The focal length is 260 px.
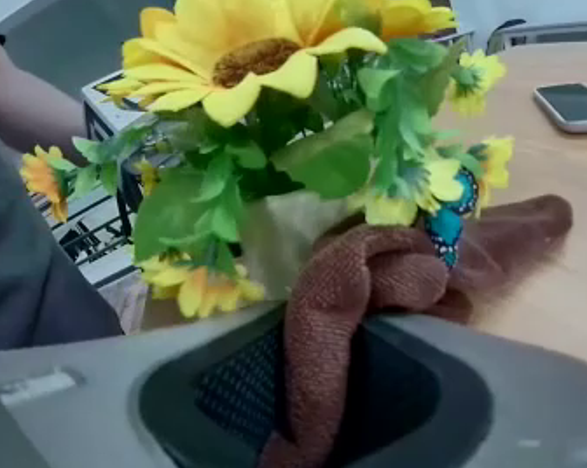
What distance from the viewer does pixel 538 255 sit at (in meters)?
0.117

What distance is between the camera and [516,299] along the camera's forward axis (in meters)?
0.110

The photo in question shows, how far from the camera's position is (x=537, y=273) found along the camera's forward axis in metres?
0.112

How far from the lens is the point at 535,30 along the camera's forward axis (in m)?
1.149

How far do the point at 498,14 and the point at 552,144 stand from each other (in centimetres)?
345.1

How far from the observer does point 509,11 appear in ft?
5.339

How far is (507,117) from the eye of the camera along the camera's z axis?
24.9 cm

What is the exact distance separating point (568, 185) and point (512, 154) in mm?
73

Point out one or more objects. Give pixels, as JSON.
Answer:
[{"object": "brown cloth", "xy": [362, 308]}, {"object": "phone", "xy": [582, 105]}, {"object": "sunflowers", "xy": [269, 105]}]

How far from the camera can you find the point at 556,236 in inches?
4.63

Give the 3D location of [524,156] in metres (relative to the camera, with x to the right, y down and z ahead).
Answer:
(0.213, -0.061, 0.182)

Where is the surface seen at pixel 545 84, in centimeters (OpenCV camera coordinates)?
(42.4, -22.7, 27.6)

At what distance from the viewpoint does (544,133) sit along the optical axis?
0.191 meters

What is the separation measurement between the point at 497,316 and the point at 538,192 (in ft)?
0.349
